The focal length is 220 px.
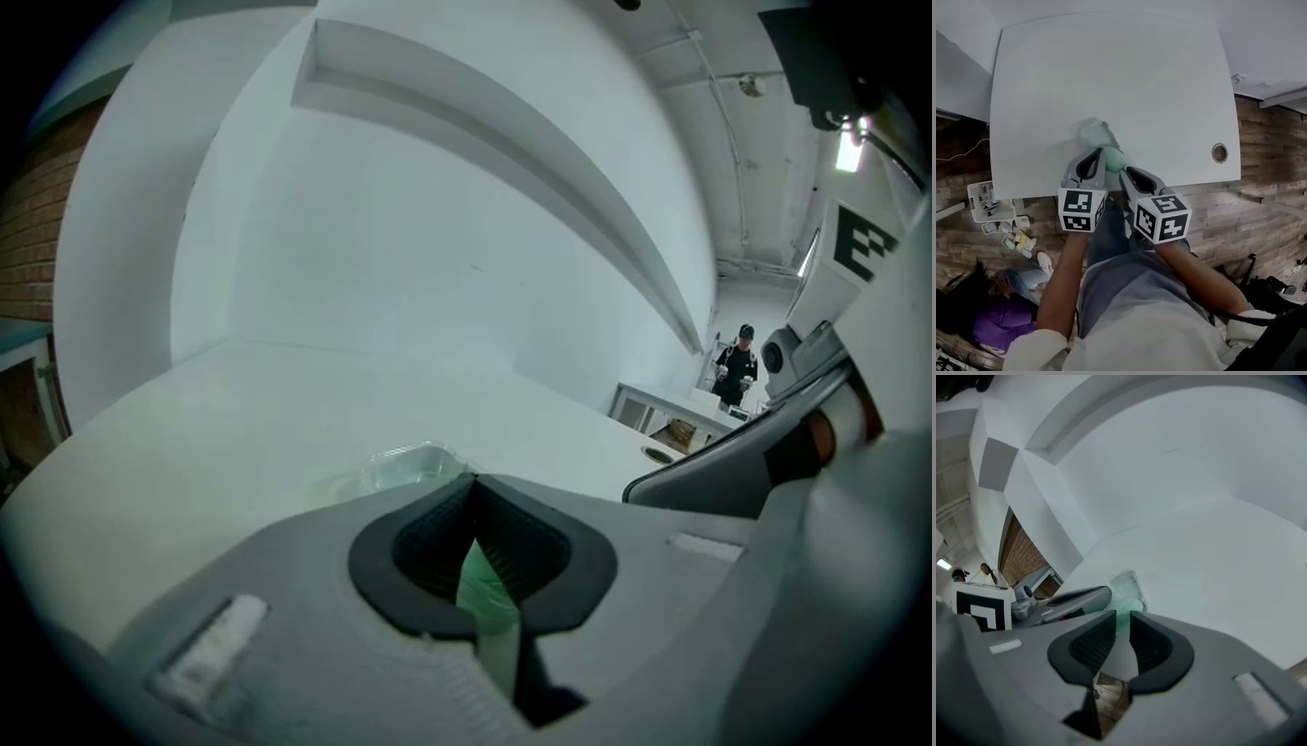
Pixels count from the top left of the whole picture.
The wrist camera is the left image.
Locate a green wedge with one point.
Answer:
[482,581]

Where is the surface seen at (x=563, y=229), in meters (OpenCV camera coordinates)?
(0.343, -0.505, 0.685)

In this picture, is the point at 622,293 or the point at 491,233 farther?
the point at 622,293

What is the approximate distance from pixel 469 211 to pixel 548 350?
0.554m

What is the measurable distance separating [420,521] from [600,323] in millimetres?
1138

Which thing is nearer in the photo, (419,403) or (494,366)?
(419,403)

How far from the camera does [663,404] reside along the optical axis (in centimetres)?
101.9

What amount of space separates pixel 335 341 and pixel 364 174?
0.400 meters

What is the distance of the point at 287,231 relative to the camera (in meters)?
0.345

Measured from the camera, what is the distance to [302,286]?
1.306ft

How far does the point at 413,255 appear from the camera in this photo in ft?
1.628

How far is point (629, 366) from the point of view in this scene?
127.8 cm

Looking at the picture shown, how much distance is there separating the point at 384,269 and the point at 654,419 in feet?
7.771

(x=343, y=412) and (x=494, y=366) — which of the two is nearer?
(x=343, y=412)

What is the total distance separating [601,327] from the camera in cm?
97.3

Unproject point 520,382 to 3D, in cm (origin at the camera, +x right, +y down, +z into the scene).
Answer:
(14.6, 3.9, 60.3)

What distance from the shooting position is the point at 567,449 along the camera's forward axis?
0.906 ft

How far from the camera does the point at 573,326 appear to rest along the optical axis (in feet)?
2.824
